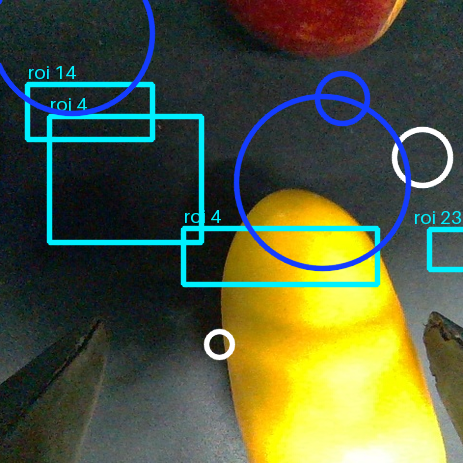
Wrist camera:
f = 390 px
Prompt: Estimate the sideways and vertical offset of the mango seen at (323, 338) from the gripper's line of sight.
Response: right: 1.7 centimetres, down: 0.1 centimetres

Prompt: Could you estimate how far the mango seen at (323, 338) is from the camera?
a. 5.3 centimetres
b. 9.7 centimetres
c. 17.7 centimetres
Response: b. 9.7 centimetres

